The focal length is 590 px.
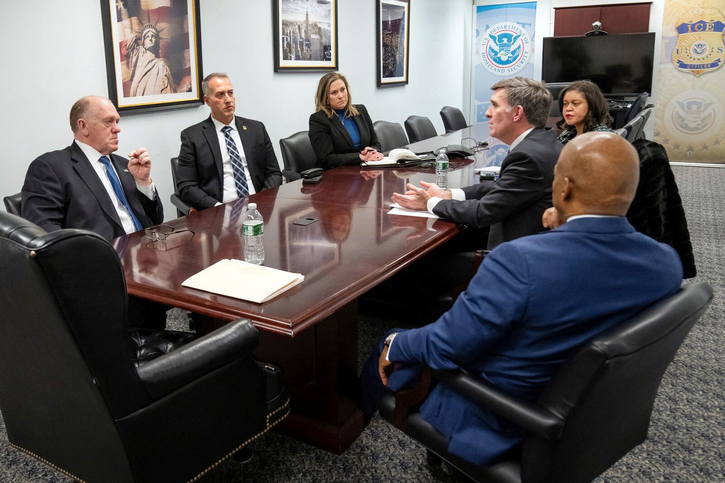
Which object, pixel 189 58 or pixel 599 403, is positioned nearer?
pixel 599 403

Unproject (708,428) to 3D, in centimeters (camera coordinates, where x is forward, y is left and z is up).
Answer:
(231, -135, -73)

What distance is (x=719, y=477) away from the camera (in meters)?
2.03

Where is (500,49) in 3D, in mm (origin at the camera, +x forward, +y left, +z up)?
(9188, -2130, 2975)

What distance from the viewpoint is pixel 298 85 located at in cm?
560

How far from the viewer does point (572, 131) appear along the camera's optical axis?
413 cm

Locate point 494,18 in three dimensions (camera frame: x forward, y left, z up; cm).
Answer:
(915, -203, 344)

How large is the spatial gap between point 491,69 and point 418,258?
785 centimetres

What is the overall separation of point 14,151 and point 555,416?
326 centimetres

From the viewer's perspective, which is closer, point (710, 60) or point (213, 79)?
point (213, 79)

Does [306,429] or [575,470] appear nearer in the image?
[575,470]

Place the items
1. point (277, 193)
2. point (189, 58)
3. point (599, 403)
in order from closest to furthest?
1. point (599, 403)
2. point (277, 193)
3. point (189, 58)

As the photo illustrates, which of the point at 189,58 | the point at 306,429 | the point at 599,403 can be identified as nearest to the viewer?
the point at 599,403

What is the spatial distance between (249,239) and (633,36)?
25.5ft

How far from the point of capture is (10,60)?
3.23m

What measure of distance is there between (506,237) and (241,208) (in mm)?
1258

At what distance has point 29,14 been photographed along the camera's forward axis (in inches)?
130

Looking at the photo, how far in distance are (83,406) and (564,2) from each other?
8.99 metres

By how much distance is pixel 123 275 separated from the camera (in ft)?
4.43

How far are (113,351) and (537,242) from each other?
989 millimetres

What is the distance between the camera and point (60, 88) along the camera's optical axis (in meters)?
3.54

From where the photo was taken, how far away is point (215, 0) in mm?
4512

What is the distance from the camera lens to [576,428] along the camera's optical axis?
1.30 metres
